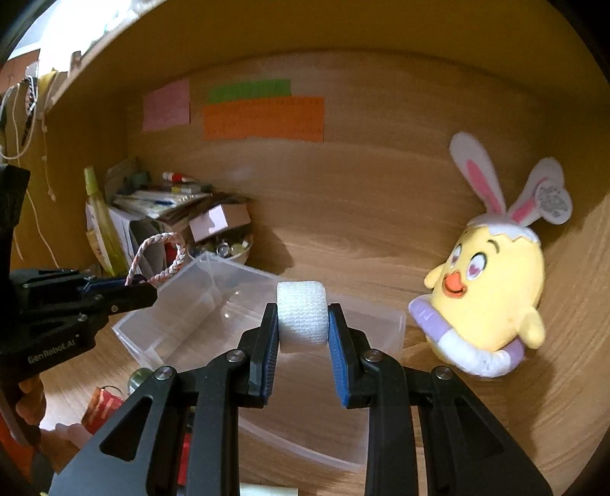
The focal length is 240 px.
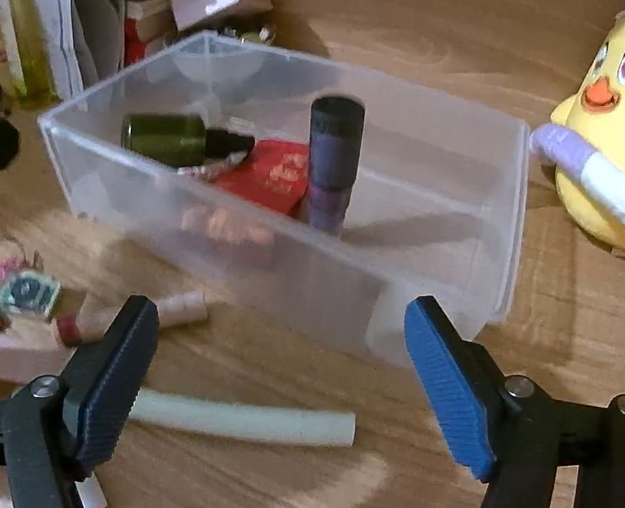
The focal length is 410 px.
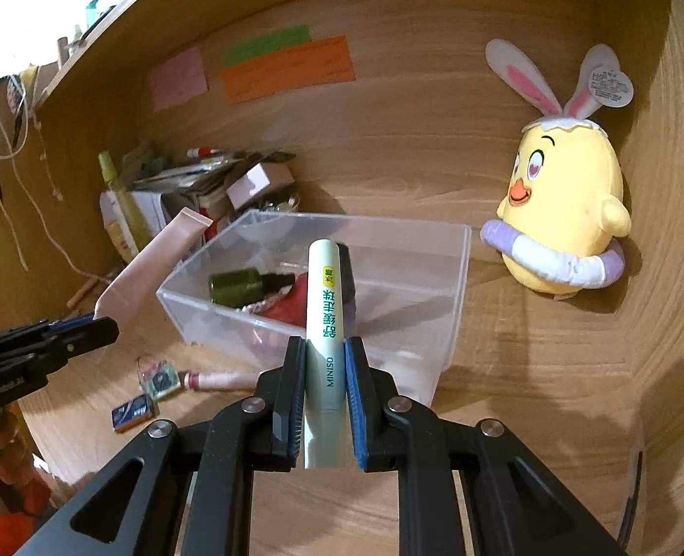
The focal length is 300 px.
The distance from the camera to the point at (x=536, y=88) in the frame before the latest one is thirty-two centimetres.
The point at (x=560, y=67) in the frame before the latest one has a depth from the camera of thirty centimetres.
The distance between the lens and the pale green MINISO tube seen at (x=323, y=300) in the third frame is thirteen centimetres.
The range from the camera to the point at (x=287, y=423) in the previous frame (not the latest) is sixteen centimetres.
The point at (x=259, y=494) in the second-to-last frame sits fifteen centimetres from the camera.
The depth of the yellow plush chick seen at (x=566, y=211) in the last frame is twenty centimetres.
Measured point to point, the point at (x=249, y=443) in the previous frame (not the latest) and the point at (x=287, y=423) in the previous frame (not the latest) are two centimetres apart.
